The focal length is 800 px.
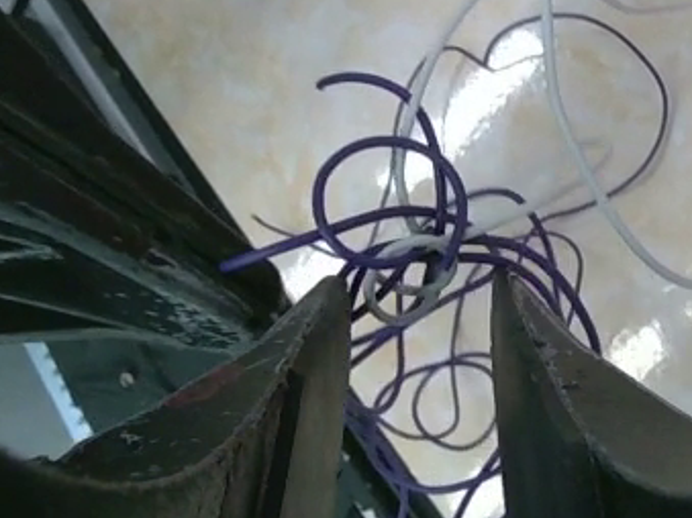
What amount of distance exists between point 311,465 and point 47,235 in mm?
54

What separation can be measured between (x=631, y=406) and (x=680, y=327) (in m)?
0.242

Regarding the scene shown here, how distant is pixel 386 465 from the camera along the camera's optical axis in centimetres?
36.6

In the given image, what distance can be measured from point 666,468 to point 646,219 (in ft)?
0.881

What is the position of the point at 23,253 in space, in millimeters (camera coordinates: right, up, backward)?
(-50, 1, -132)

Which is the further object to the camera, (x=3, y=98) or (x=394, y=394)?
(x=394, y=394)

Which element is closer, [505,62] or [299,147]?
[505,62]

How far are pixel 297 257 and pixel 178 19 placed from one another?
6.24 inches

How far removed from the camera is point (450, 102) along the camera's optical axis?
362mm

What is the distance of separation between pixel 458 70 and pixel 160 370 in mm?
213

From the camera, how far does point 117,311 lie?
0.142 m

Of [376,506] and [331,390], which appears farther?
[376,506]

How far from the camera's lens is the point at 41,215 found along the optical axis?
121 millimetres

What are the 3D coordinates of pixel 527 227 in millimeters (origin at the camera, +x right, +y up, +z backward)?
(79, 14, -340)

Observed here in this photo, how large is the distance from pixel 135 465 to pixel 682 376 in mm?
279

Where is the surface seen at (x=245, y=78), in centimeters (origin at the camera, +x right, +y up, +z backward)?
(-5.2, 9.5, -42.2)

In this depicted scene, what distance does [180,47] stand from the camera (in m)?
0.446

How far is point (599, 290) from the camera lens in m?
0.323

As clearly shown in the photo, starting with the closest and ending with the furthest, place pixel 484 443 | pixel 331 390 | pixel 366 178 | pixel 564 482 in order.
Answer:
pixel 564 482 < pixel 331 390 < pixel 484 443 < pixel 366 178

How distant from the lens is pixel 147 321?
0.142m

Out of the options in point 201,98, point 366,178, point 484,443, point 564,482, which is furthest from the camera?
point 201,98

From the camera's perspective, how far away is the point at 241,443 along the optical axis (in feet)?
0.259

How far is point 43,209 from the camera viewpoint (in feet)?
0.396
